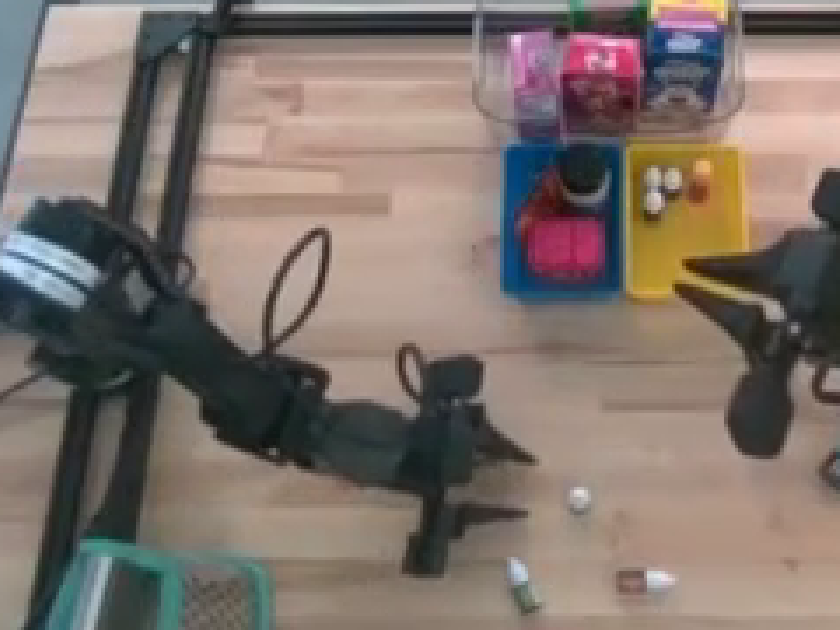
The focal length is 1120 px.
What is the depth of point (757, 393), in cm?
66.7
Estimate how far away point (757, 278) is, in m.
0.739
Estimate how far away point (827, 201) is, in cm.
72.2
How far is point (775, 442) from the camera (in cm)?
68.3
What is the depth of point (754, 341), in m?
0.702
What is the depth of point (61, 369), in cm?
90.7
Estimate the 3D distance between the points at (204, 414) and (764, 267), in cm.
45.0
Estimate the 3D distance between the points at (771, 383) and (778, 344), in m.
0.032
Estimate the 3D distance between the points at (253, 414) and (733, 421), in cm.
39.2
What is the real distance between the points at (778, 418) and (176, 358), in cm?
38.7
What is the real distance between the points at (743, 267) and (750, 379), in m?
0.087
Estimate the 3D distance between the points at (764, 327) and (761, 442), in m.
0.073
